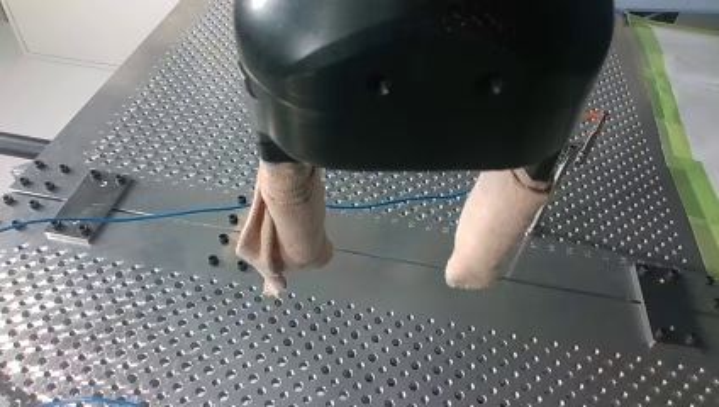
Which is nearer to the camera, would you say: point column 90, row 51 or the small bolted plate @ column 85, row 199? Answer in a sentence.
Between point column 90, row 51 and the small bolted plate @ column 85, row 199, the one more in the foreground is the small bolted plate @ column 85, row 199.
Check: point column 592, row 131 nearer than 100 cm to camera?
Yes.
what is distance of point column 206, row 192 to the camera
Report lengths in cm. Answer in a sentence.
The distance from the camera to point column 206, row 192 is 59.7 cm.
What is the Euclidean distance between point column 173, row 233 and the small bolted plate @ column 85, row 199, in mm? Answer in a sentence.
A straight line from point column 173, row 233 to the small bolted plate @ column 85, row 199 would be 110 mm long.
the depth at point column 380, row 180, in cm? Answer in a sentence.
In this image, the depth of point column 380, row 180 is roughly 63.5 cm.
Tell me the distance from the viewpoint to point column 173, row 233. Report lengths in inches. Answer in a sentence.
Point column 173, row 233 appears at a camera distance of 21.8 in.
